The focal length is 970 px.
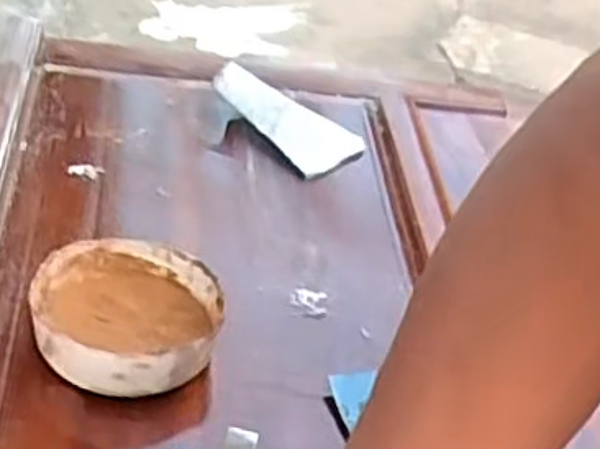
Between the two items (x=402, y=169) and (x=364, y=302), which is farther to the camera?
(x=402, y=169)

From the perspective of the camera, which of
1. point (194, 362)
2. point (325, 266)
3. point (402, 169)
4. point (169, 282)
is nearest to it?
point (194, 362)

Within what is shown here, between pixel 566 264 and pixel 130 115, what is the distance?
49.4 centimetres

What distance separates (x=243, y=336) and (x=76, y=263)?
0.348 ft

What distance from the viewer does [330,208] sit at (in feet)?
2.289

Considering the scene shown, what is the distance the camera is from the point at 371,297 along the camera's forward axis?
61.6 cm

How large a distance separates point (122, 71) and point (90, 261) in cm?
30.6

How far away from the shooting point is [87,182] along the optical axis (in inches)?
26.74

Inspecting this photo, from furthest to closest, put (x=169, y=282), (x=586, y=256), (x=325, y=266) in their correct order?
(x=325, y=266) > (x=169, y=282) > (x=586, y=256)

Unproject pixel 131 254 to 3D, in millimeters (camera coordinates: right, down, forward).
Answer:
(-99, 18, 574)

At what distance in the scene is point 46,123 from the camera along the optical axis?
0.734m

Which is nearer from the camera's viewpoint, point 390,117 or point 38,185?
point 38,185

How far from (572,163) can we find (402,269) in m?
0.302

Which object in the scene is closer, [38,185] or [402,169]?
[38,185]

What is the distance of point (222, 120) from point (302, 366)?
27.1 centimetres

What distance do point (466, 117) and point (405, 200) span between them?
163 mm

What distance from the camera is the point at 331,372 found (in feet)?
1.865

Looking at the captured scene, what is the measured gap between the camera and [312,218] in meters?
0.683

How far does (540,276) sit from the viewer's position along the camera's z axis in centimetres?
33.0

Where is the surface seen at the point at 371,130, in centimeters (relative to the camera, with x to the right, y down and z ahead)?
(5.8, -7.6, 78.9)

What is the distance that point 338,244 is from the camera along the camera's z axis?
663mm

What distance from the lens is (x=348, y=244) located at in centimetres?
66.4

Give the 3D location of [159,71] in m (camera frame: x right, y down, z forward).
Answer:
(-0.121, -0.132, 0.841)
